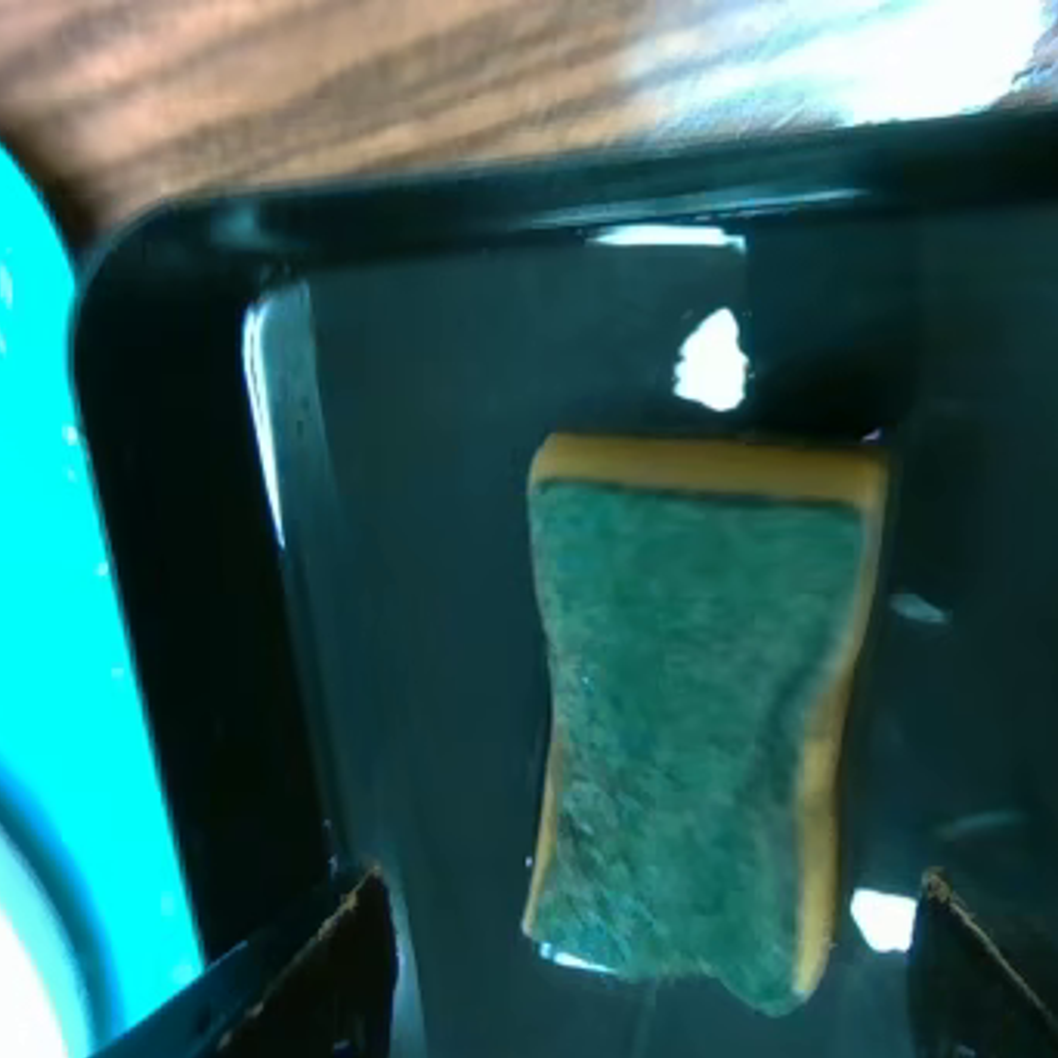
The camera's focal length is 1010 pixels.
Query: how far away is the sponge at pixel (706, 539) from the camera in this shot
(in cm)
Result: Approx. 15.1 cm
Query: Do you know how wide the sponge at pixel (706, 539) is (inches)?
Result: Approx. 1.8 in
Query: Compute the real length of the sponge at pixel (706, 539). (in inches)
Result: Approx. 3.5 in
